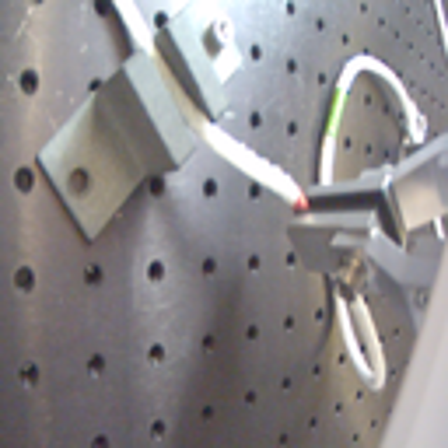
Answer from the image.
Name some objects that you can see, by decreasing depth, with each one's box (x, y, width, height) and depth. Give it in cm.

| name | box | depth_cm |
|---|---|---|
| gray metal bracket | [38, 52, 154, 190] | 11.5 |
| gray metal bracket | [154, 0, 88, 119] | 11.2 |

